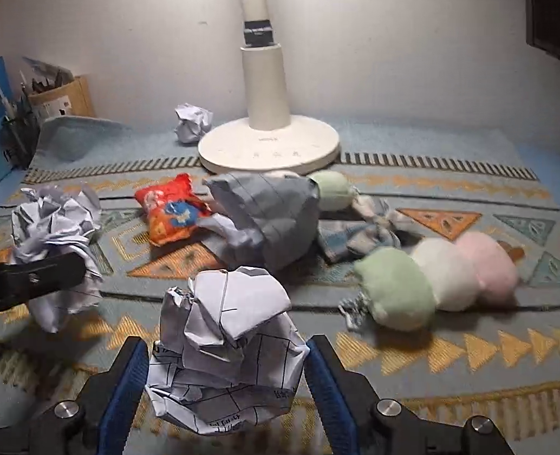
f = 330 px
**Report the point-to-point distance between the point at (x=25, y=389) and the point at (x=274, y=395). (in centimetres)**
15.5 centimetres

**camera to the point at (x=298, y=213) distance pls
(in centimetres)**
18.6 centimetres

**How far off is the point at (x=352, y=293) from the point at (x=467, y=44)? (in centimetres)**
37.4 centimetres

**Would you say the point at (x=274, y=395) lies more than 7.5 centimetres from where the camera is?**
Yes

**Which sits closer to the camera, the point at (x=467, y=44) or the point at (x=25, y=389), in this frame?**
The point at (x=25, y=389)

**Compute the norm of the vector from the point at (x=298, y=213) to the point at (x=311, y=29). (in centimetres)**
29.5 centimetres

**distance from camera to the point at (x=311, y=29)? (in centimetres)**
36.0 centimetres

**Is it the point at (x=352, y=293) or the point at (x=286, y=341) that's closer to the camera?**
The point at (x=286, y=341)

